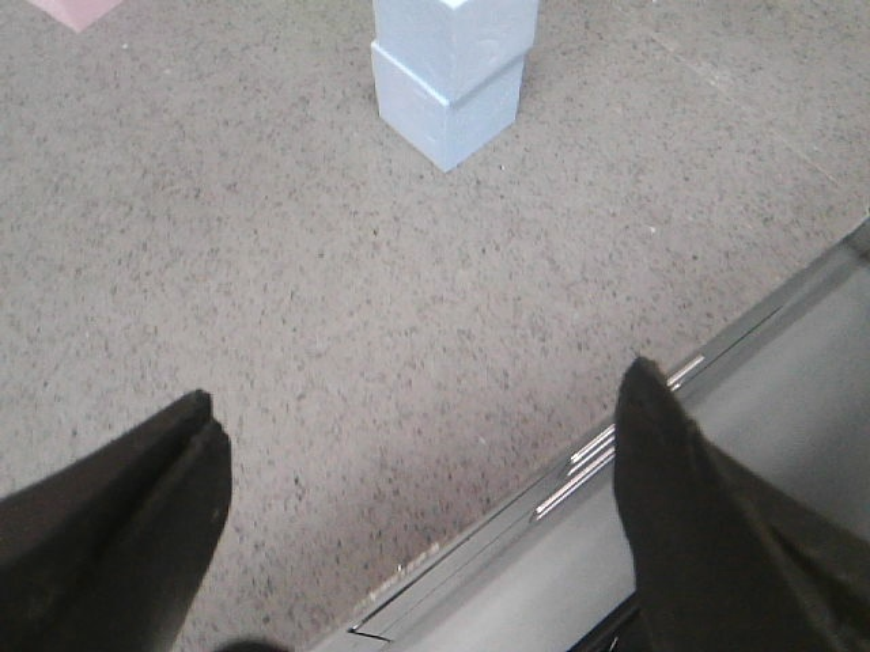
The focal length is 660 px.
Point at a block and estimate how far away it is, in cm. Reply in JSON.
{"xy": [449, 129], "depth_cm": 36.0}
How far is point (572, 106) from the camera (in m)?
0.42
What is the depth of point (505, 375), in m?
0.34
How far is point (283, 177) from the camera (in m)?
0.39
